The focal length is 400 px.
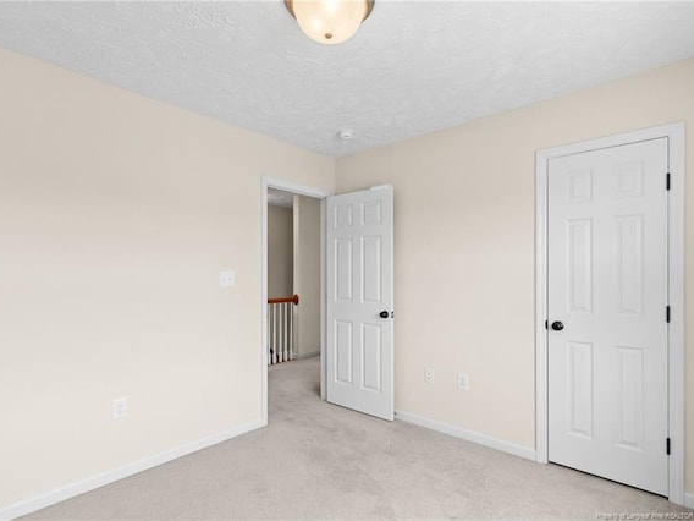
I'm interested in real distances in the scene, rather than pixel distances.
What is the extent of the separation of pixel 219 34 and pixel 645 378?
3.00m

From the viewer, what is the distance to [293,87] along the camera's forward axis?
2.48 metres

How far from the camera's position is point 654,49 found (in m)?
2.12

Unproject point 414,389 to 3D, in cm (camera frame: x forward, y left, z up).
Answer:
(341, -58, -111)

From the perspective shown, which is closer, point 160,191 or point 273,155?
point 160,191

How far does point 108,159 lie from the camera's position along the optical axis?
243 cm

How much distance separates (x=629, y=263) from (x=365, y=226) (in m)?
1.97

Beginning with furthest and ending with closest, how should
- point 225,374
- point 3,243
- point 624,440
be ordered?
point 225,374, point 624,440, point 3,243

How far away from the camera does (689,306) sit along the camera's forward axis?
2226 mm

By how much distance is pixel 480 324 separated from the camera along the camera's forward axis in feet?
9.98

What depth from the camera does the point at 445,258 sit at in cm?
324

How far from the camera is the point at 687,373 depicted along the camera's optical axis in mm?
2236

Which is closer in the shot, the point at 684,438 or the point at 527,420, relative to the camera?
the point at 684,438

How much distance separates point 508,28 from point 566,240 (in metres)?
1.39

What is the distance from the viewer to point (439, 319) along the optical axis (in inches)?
129

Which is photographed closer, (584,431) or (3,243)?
(3,243)

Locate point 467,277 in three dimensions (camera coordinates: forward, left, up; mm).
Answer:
(3112, -936, -128)

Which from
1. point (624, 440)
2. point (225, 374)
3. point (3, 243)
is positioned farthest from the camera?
point (225, 374)

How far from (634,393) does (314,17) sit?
2680 millimetres

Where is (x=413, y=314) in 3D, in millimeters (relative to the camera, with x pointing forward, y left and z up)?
(3430, -572, -469)

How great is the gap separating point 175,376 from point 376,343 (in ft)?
5.56

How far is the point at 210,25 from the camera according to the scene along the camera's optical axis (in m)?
1.84

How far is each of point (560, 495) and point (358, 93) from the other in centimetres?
270
